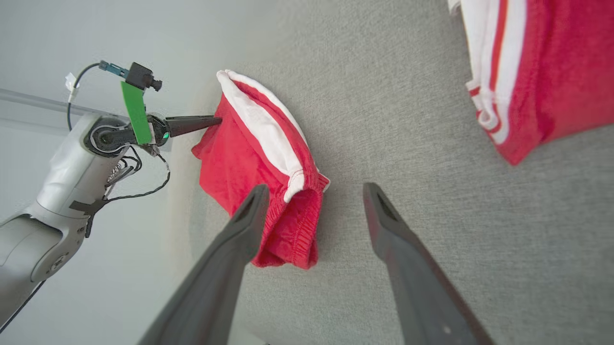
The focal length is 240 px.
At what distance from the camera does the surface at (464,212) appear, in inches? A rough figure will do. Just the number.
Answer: 6
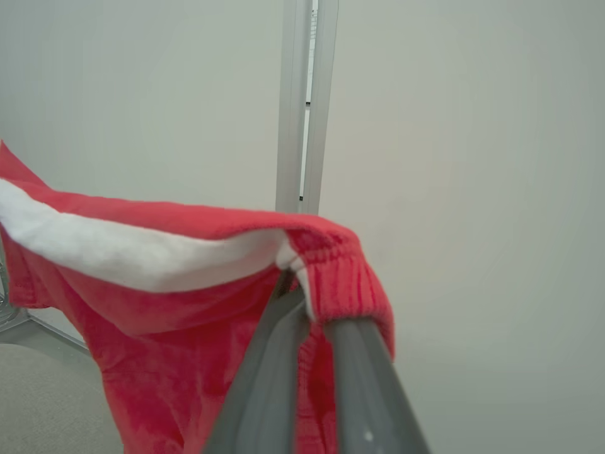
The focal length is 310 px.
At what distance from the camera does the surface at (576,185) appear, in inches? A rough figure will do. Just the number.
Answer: 14
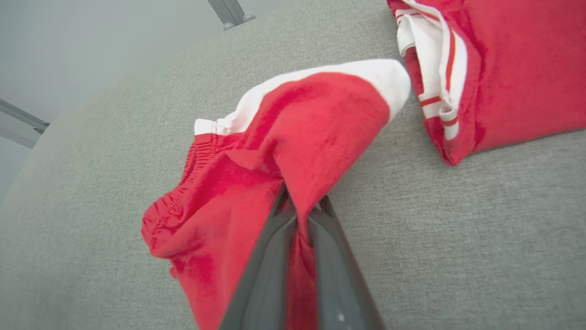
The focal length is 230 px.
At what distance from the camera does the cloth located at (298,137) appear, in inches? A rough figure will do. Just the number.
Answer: 4
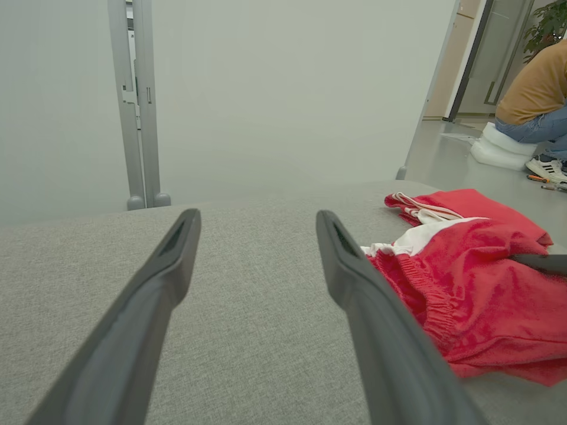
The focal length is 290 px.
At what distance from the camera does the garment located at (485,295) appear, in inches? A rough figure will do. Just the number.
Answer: 10
